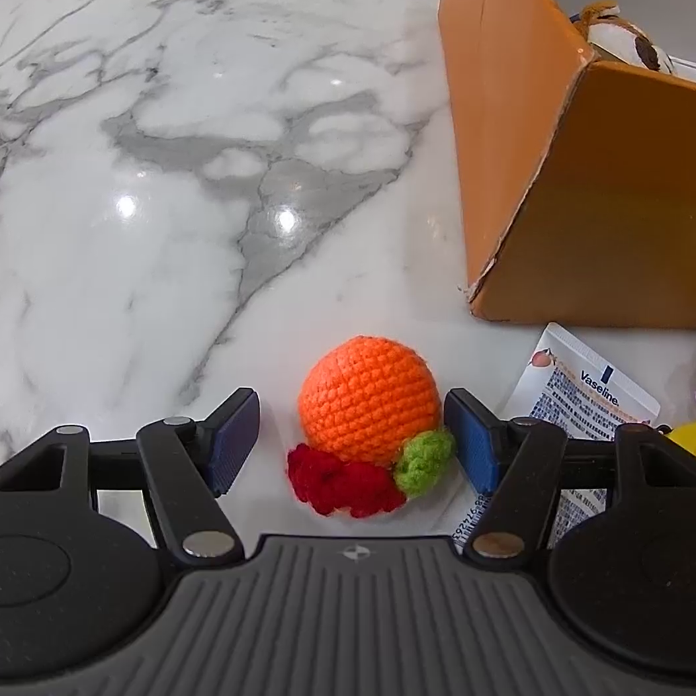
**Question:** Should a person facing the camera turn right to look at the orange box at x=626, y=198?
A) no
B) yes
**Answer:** A) no

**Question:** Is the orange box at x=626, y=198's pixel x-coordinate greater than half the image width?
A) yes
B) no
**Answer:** A) yes

